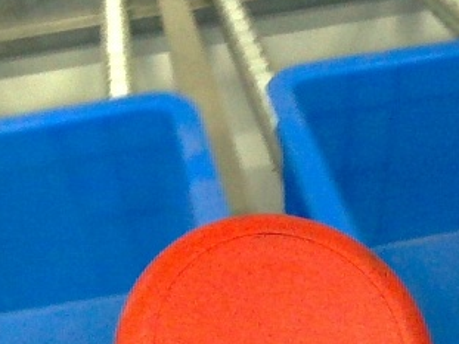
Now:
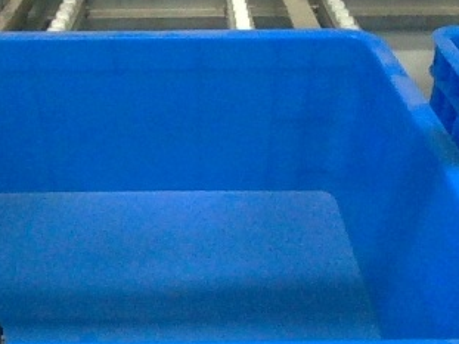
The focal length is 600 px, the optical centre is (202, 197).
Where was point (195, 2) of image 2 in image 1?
[69, 11]
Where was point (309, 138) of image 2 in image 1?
[140, 228]
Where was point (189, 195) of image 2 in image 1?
[11, 314]
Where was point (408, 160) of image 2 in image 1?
hidden
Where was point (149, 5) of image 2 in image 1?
[16, 24]
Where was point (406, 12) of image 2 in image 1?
out of view
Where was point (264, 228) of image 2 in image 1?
out of view
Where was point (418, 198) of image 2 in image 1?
out of view
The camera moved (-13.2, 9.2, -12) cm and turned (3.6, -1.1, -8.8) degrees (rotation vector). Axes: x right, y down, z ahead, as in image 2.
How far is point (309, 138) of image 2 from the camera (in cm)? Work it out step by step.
Match in image 1: (140, 228)
Lens distortion: small
Without the rotation = (140, 228) rotated by (-3.6, 1.1, 8.8) degrees = (144, 257)
Shift in x = 144 − 309 = -165 px
Pixels from centre = 144 − 202 = -58 px
Depth = (focal length × move right − pixels from centre × move ahead) / shift = (600 × (-13.2) − (-58) × (-12)) / (-165) = (-7920 − 696) / (-165) = -8616 / (-165) = 52.2 cm
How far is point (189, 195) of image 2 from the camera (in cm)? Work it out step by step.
Match in image 1: (11, 314)
Lens distortion: small
Without the rotation = (11, 314) rotated by (-3.6, 1.1, 8.8) degrees = (3, 323)
Shift in x = 3 − 189 = -186 px
Pixels from centre = 3 − 202 = -199 px
Depth = (focal length × move right − pixels from centre × move ahead) / shift = (600 × (-13.2) − (-199) × (-12)) / (-186) = (-7920 − 2388) / (-186) = -10308 / (-186) = 55.4 cm
